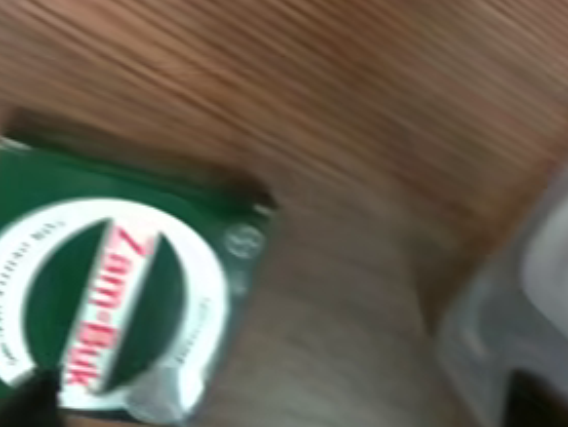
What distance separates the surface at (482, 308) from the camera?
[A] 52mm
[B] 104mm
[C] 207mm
C

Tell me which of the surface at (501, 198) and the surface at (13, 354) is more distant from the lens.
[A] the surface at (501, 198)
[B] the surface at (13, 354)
A

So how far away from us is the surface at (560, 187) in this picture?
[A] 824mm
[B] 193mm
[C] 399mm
B

